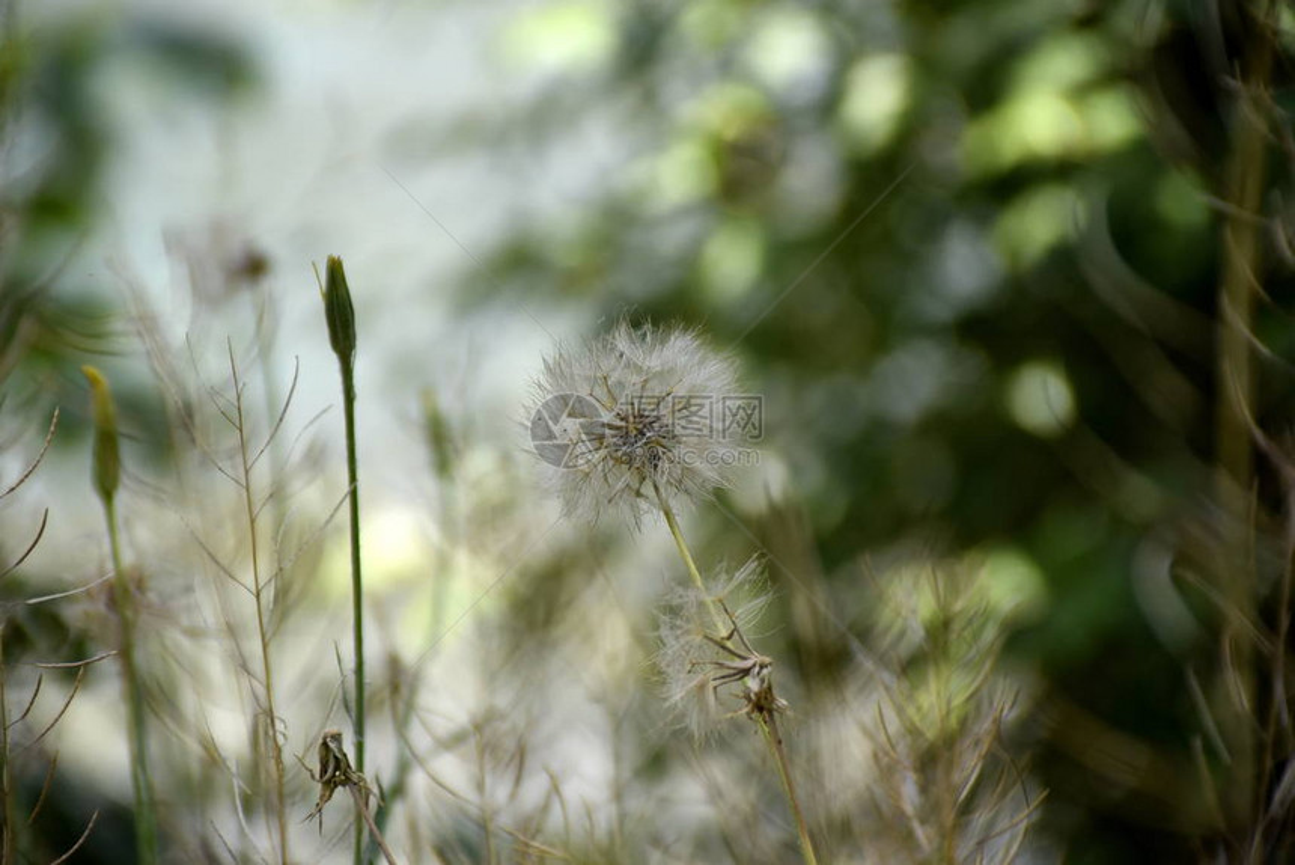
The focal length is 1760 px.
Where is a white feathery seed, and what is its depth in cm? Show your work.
Location: (633, 421)
Opposite edges: (545, 461), (735, 372)
Size in pixels = sqrt((735 - 545)^2 + (461 - 372)^2) = 210 px
Physical size ≈ 4.8 cm
Depth = focal length * physical size / size in pixels = 1760 * 4.8 / 210 = 40.2 cm
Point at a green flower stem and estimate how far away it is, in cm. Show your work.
Location: (354, 556)
Opposite edges: (348, 363), (363, 770)
Size in pixels = sqrt((363 - 348)^2 + (770 - 363)^2) = 407 px
Physical size ≈ 7.7 cm
Depth = focal length * physical size / size in pixels = 1760 * 7.7 / 407 = 33.3 cm
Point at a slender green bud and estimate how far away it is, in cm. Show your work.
Location: (104, 436)
Opposite edges: (97, 369), (110, 504)
Size in pixels = sqrt((110 - 97)^2 + (504 - 369)^2) = 136 px
Physical size ≈ 2.6 cm
Depth = focal length * physical size / size in pixels = 1760 * 2.6 / 136 = 33.6 cm
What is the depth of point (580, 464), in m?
0.394
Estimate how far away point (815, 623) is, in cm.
53.4
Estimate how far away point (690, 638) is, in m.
0.380
